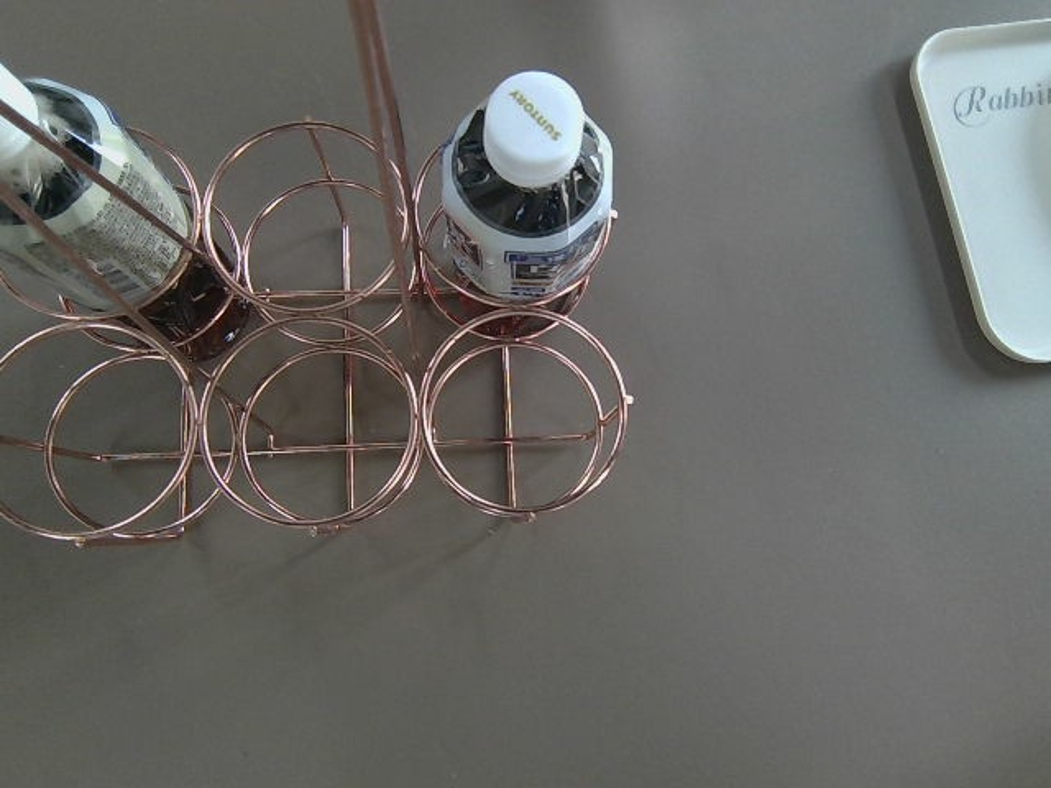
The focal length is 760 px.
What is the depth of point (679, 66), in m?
0.48
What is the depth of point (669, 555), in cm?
42.3
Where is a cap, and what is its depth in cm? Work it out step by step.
Pixel: (534, 110)
Opposite edges: (526, 185), (540, 73)
Apparent size = sqrt((540 - 526)**2 + (185 - 73)**2) = 113 px
True size ~ 3.3 cm
Distance from the camera = focal length * true size / apparent size = 760 * 3.3 / 113 = 22.2 cm
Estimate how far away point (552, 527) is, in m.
0.42
